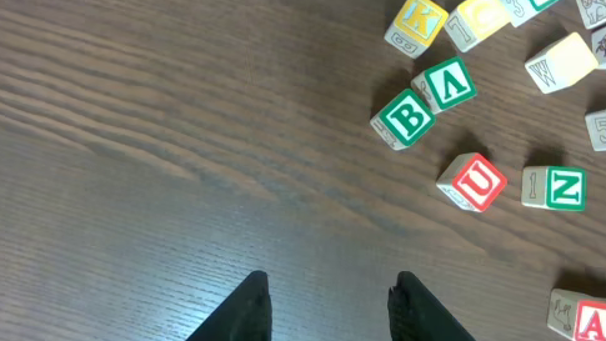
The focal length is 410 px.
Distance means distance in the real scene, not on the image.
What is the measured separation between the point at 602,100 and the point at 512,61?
0.081 m

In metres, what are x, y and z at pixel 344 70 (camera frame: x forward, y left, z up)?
(0.299, -0.031, 0.075)

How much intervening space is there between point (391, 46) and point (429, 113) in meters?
0.065

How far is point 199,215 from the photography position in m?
0.293

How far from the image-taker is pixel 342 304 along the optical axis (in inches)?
11.63

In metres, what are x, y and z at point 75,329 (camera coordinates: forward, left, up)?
(0.289, 0.154, -0.108)

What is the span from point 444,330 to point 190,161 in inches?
9.91

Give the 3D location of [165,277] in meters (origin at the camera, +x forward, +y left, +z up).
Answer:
(0.292, 0.095, -0.074)

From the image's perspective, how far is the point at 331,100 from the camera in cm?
29.8

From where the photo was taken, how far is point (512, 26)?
0.997 ft

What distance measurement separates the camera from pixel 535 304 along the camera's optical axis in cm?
30.0

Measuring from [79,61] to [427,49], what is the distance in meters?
0.255

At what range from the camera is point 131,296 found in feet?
0.954

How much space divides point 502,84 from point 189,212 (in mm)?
254

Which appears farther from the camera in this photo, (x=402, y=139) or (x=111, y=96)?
(x=111, y=96)

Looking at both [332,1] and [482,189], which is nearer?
[482,189]

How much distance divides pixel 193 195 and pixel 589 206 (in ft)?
0.987

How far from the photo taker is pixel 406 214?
0.298m

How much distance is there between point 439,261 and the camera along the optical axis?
0.298 meters

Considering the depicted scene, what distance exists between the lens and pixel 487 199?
27.0 cm

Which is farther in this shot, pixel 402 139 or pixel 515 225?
pixel 515 225
